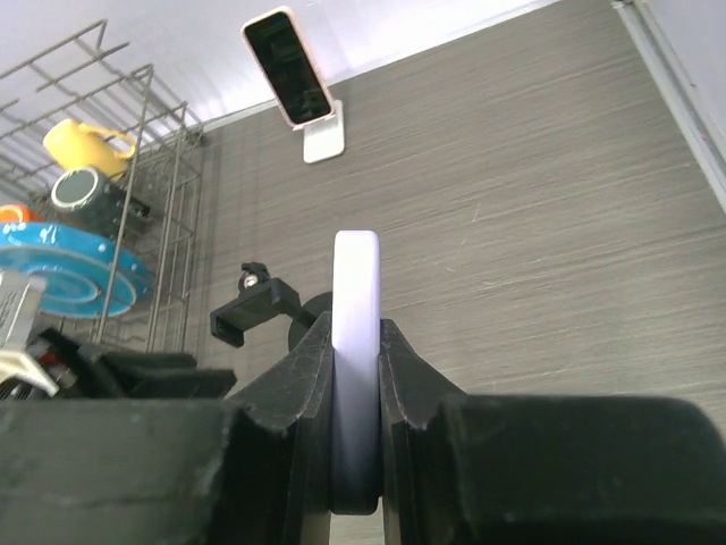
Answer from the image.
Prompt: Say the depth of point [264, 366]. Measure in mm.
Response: 562 mm

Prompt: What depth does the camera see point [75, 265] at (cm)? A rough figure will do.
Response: 51 cm

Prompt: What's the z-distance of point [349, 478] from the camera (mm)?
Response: 102 mm

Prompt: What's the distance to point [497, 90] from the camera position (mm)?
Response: 609 mm

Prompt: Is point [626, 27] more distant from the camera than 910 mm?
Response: no

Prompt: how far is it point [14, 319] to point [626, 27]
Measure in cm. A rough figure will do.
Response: 72 cm

